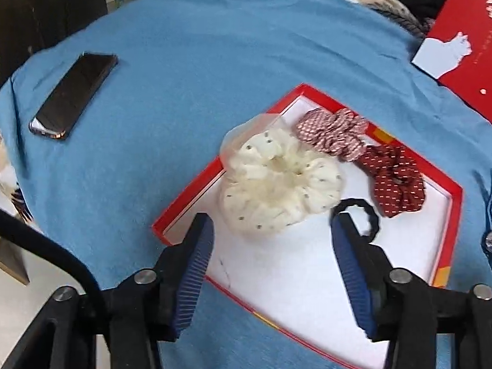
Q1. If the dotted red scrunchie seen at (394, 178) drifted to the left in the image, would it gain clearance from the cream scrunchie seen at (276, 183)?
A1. no

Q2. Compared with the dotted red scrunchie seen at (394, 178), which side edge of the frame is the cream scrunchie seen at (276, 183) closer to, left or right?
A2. left

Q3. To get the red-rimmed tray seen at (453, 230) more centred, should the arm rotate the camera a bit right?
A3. yes

